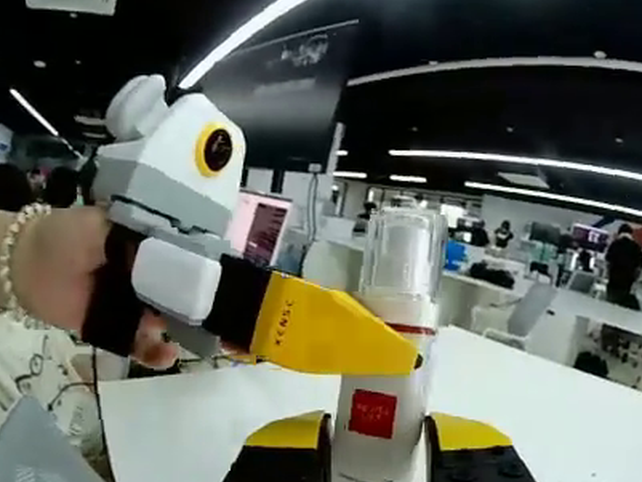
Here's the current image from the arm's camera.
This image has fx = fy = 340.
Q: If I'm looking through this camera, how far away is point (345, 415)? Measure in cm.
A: 10.3 cm
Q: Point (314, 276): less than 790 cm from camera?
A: yes
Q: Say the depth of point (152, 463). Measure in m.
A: 0.359 m
